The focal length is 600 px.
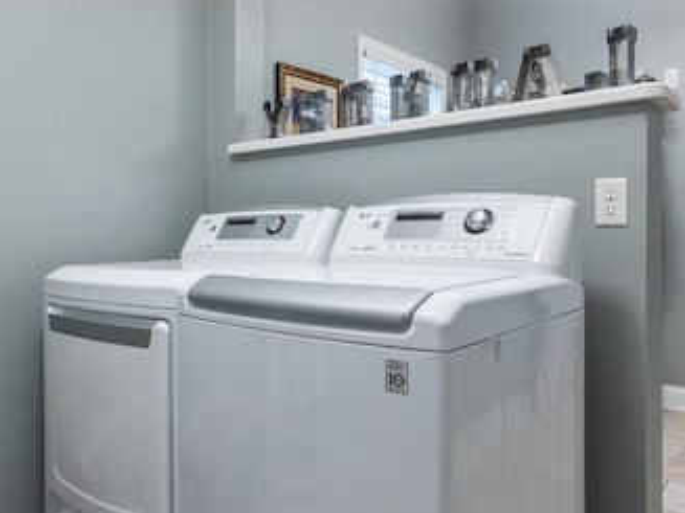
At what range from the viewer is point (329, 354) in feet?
3.31

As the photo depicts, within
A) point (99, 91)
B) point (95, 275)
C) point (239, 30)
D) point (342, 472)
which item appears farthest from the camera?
point (239, 30)

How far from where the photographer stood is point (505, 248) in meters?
1.33

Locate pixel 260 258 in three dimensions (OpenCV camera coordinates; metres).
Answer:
(-0.24, 0.00, 1.69)

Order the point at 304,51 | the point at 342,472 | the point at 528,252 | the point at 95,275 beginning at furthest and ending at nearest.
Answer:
the point at 304,51 → the point at 95,275 → the point at 528,252 → the point at 342,472

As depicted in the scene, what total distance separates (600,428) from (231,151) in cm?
154

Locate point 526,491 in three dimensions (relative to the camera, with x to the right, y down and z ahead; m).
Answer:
(0.33, 0.43, 1.14)

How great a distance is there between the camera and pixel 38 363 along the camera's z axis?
1859 mm

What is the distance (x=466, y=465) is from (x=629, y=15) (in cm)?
362

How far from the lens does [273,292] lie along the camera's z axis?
3.58 feet

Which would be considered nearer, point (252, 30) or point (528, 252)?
point (528, 252)

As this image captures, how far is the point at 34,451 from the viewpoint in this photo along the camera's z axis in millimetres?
1857

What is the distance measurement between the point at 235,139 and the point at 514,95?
1116 mm

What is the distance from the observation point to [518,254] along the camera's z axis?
1.30 m

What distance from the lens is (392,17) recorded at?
3.61 meters

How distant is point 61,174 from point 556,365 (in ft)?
5.18

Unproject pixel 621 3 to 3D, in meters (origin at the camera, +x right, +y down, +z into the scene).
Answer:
(1.67, -1.54, 3.73)

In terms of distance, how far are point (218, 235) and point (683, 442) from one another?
253 centimetres

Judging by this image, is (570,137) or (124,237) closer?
(570,137)

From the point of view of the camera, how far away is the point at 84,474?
4.96ft

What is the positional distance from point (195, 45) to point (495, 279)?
1765 mm

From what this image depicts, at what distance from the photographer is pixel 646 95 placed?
1.38 m

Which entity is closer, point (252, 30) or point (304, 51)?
point (252, 30)
